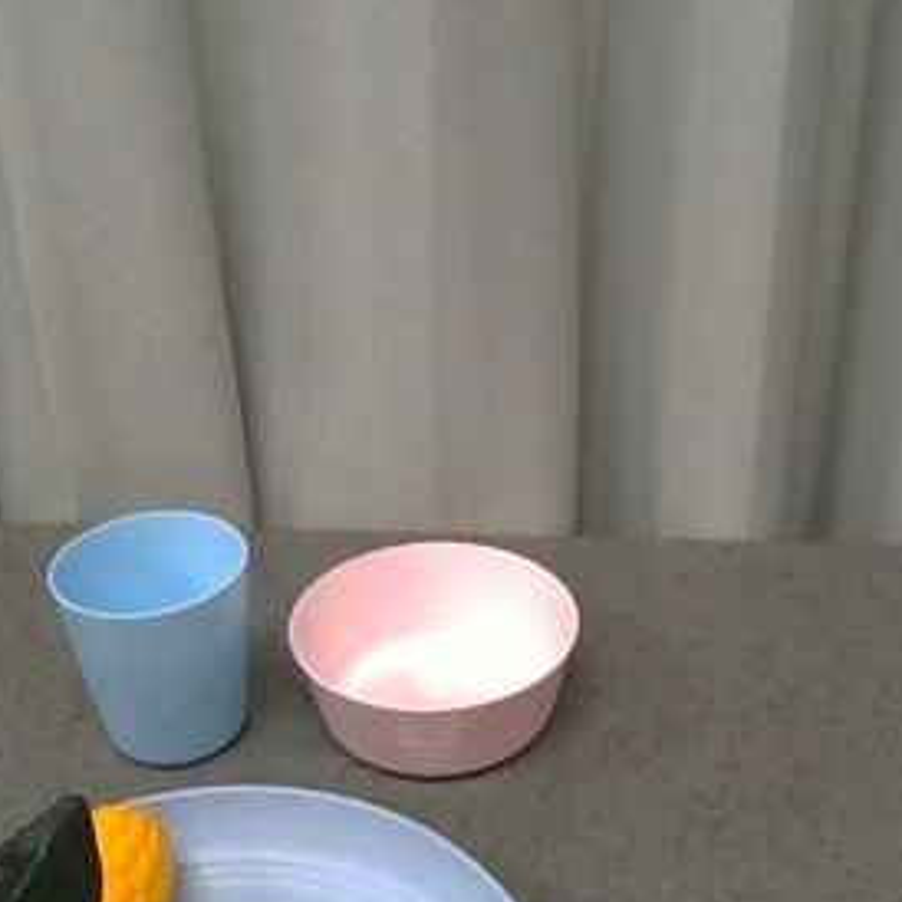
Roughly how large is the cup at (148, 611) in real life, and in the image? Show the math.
Physical span ≈ 10.1 cm
Opposite edges: (148, 515), (148, 762)
Span in the image = 762 - 515 = 247 px
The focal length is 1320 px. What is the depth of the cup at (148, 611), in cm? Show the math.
Depth = focal length * physical span / span in the image = 1320 * 10.1 / 247 = 54.0 cm
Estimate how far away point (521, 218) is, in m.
0.609
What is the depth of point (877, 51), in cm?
59.7
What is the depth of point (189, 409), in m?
0.663
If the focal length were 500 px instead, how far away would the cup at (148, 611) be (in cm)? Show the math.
Depth = focal length * physical span / span in the image = 500 * 10.1 / 247 = 20.4 cm
